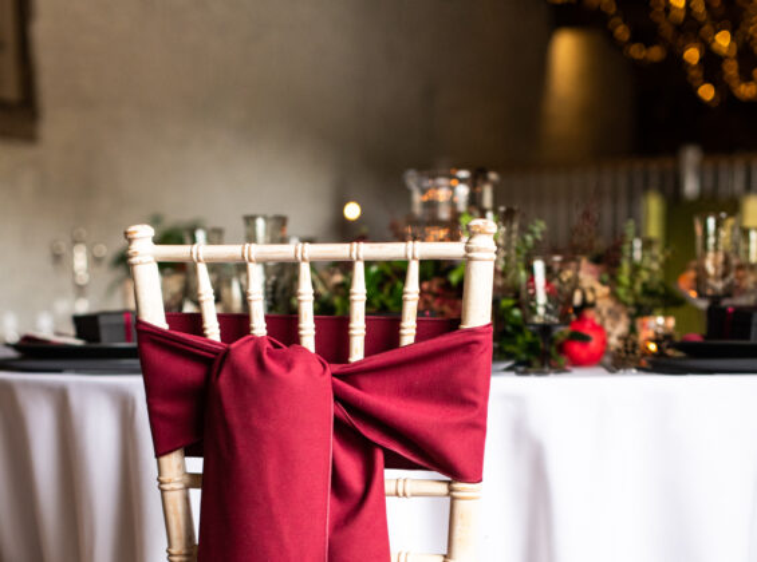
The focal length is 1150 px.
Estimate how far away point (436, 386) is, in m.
1.30
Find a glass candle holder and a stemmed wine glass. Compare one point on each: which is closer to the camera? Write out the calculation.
Glass candle holder: pixel (437, 202), depth ≈ 202.4 cm
Stemmed wine glass: pixel (548, 303), depth ≈ 164.4 cm
Comparison: 164.4 < 202.4
Closer: stemmed wine glass
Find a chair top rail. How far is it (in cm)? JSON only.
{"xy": [312, 253], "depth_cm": 131.2}
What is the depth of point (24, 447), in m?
1.61
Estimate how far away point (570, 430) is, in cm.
146.3
